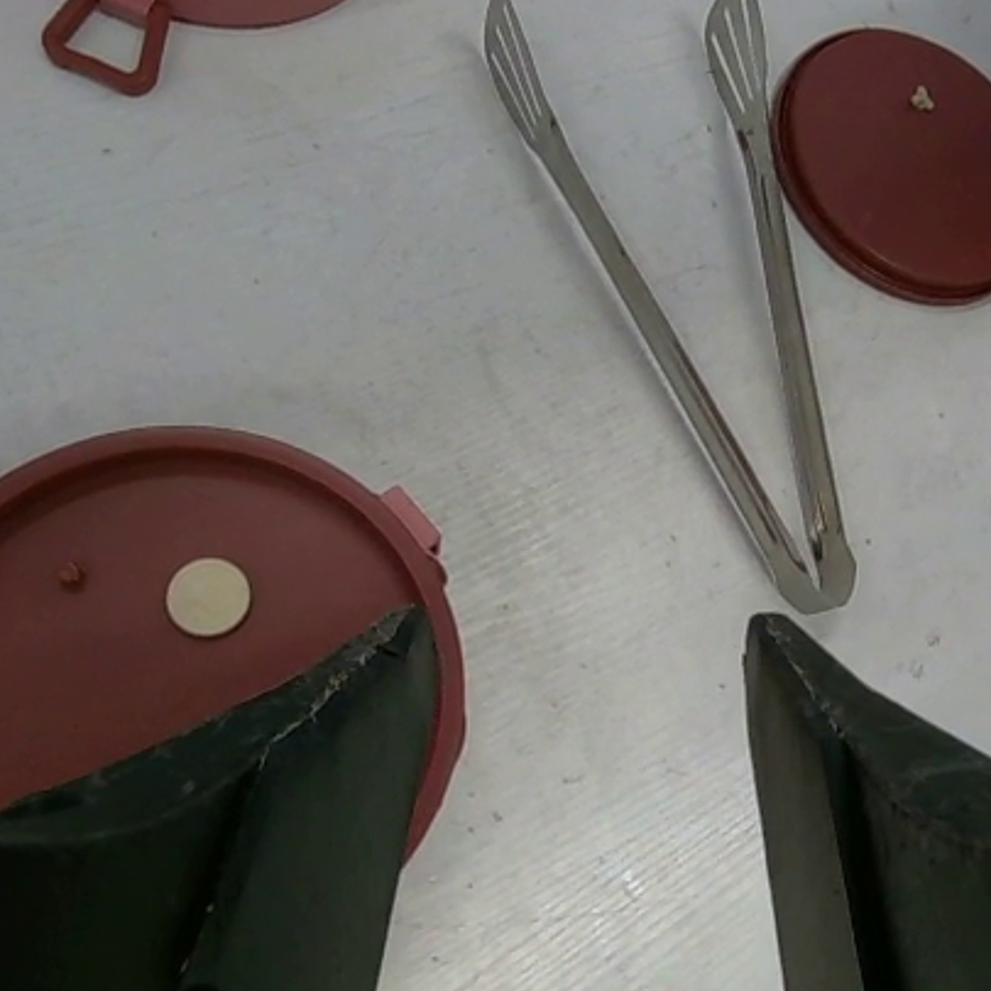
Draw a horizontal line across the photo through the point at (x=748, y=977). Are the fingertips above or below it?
above
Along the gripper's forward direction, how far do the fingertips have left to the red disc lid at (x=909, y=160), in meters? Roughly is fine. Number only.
0.33
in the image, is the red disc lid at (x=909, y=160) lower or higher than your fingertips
higher
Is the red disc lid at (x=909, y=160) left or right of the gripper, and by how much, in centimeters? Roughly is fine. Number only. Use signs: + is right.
14
